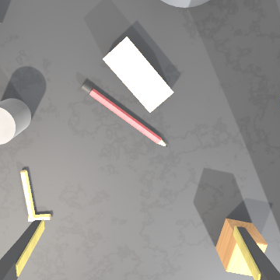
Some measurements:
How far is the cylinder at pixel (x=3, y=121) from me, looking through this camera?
26 cm

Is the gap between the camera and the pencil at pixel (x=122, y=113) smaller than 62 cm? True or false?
true

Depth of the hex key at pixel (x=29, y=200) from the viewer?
32 cm

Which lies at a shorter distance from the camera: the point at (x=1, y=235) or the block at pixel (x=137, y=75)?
the block at pixel (x=137, y=75)

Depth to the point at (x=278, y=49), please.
30 cm

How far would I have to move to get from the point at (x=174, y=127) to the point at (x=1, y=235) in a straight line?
23 cm

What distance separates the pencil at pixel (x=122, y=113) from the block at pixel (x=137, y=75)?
4 cm

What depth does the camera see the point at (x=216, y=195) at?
34 cm

